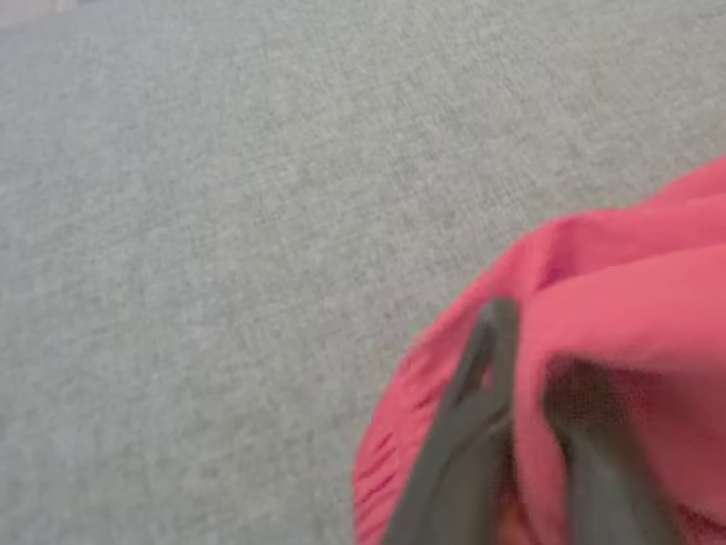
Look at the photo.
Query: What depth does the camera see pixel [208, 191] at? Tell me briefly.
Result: Looks like 16.6cm.
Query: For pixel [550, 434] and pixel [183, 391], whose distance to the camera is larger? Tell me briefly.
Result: Pixel [183, 391] is farther.
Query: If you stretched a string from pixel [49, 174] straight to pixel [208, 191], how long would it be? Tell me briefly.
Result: About 4.9cm apart.
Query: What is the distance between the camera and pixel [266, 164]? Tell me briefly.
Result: Around 16.7cm.
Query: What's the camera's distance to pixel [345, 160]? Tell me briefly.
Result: The camera is 16.1cm from pixel [345, 160].
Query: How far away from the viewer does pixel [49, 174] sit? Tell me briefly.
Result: Roughly 18.7cm from the viewpoint.
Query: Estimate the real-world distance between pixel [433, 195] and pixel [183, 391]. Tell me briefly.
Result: Close to 6.8cm.
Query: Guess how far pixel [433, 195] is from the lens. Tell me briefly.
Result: Its depth is about 14.7cm.
